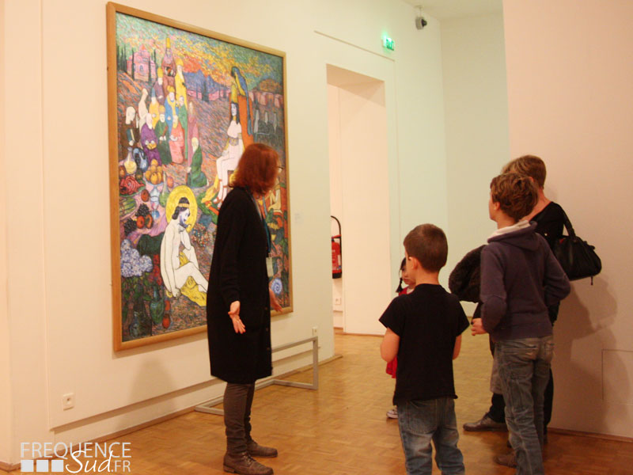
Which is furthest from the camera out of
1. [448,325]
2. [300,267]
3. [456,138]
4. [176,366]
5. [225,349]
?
[456,138]

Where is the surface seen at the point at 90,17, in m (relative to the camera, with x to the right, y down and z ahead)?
(-1.40, -1.37, 3.86)

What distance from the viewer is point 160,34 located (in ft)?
14.1

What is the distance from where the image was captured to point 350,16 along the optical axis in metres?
6.68

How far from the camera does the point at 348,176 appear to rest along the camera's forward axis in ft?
25.5

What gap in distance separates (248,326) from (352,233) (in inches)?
186

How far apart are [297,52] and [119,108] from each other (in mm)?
2254

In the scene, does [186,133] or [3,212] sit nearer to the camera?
[3,212]

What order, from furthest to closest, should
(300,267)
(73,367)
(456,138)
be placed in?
(456,138) > (300,267) > (73,367)

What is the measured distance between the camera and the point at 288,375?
18.0 feet

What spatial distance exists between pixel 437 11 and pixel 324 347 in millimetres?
5096

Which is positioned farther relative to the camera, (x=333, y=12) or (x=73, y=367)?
(x=333, y=12)

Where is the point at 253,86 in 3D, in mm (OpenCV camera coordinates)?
(-519, -1243, 5129)

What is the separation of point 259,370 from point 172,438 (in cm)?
104

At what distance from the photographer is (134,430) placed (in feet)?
13.2

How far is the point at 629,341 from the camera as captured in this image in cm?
350

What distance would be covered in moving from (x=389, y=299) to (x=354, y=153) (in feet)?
6.08

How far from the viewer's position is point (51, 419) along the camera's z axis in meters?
3.55

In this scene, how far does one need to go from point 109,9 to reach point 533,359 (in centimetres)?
324

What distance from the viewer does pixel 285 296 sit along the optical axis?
541 cm

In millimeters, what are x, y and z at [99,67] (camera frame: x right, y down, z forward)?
(-1359, -1062, 3893)

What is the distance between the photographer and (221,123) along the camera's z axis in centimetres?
479
